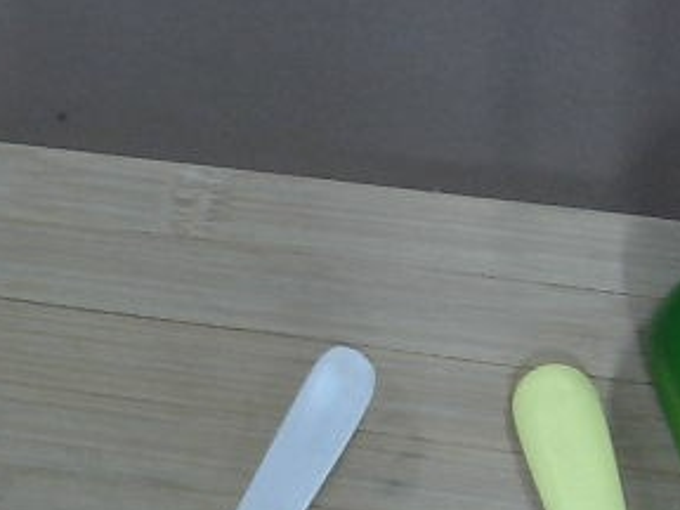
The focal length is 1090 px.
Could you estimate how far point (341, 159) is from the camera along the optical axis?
302 millimetres

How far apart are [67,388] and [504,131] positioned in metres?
0.14

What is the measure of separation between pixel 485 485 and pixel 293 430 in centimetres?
5.4

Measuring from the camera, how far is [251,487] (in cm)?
27.3

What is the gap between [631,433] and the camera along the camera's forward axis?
285 millimetres

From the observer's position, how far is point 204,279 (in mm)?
288

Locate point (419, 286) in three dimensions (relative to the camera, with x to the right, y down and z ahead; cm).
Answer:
(2.0, 0.8, 28.6)

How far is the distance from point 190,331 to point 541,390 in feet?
0.30

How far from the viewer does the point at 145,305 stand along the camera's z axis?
0.29 metres

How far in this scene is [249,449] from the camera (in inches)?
11.36

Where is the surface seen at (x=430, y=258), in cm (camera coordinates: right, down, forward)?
(2.4, 0.1, 28.6)

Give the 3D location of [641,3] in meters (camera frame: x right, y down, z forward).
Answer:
(0.080, -0.067, 0.299)

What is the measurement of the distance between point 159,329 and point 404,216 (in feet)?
0.23

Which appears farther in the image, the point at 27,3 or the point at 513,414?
the point at 27,3

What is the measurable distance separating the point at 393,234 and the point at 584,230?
49 millimetres

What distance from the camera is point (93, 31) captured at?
303mm

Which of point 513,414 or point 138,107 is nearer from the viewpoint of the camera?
point 513,414

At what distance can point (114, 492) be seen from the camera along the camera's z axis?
11.41 inches

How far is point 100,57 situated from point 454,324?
4.82 inches

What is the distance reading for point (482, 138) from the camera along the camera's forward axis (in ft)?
0.99

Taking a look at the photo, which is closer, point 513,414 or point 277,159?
point 513,414
